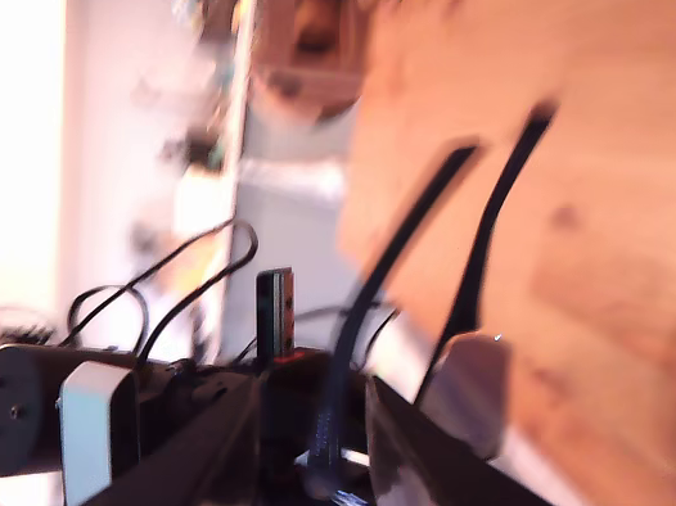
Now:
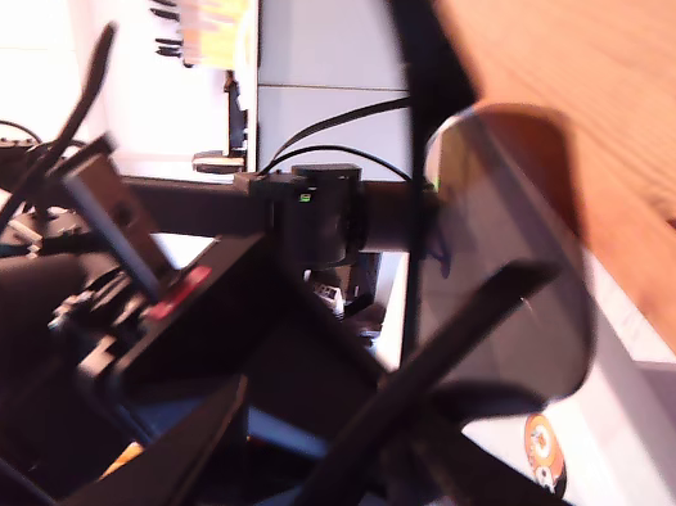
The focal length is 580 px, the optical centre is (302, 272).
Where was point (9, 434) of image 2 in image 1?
moved
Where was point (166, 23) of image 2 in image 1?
[143, 257]
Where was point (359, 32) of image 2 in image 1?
[316, 272]
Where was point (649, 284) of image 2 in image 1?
[528, 420]
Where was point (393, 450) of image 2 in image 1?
on the gripper
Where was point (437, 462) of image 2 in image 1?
on the gripper
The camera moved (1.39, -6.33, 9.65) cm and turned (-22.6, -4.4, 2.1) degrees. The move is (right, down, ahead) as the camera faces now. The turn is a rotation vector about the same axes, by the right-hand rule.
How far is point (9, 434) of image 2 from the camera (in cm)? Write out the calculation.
Same point in image 1: it moved, so can't triangulate
Depth ≈ 19.6 cm
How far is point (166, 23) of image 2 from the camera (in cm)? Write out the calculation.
Same point in image 1: (143, 257)
Lens distortion: small
With the camera's turn undone = (143, 257) rotated by (22.6, 4.4, -2.1) degrees = (173, 21)
Parallax in x = 173 - 166 = 7 px, too small to triangulate
Depth ≈ 320.6 cm
